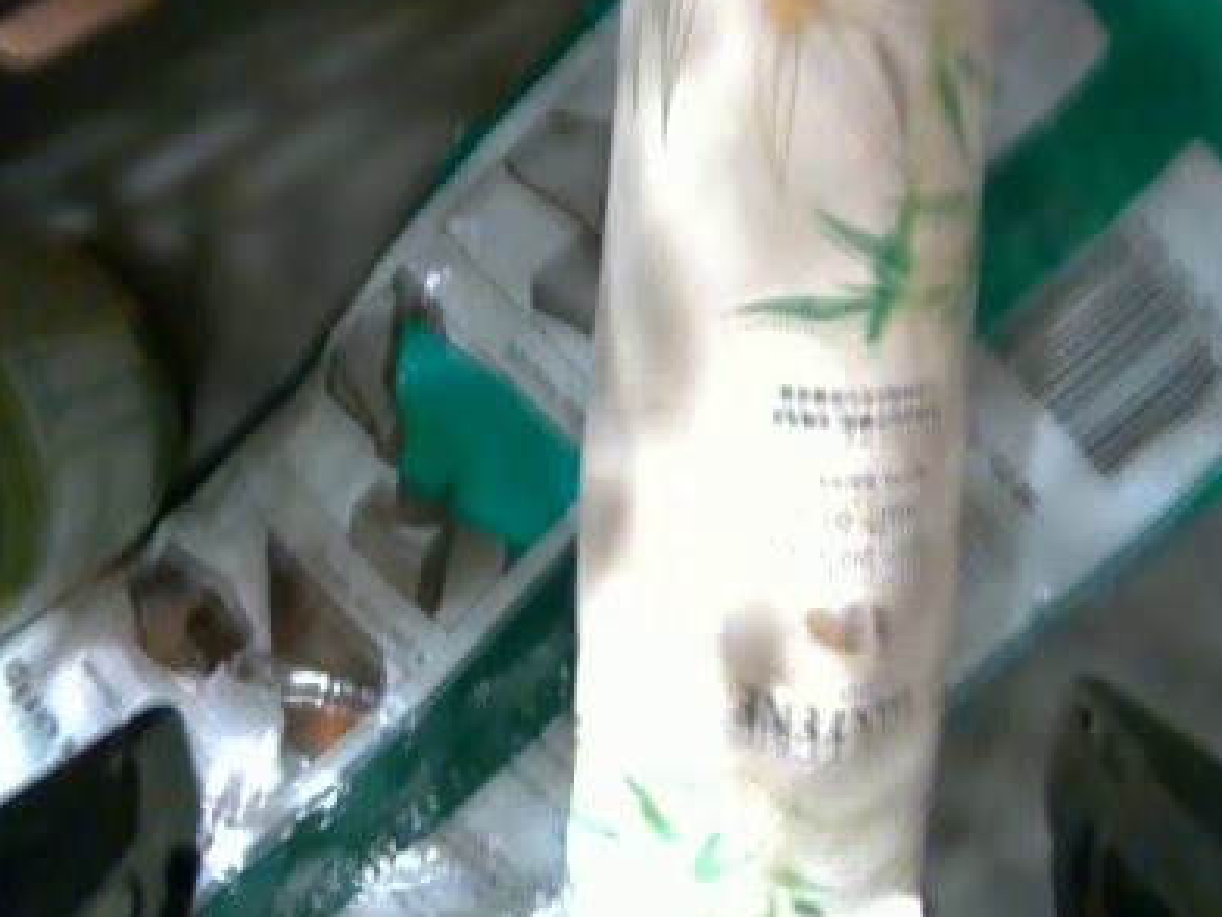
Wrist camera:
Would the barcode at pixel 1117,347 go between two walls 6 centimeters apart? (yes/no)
Yes
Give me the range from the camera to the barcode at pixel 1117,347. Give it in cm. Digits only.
17.6
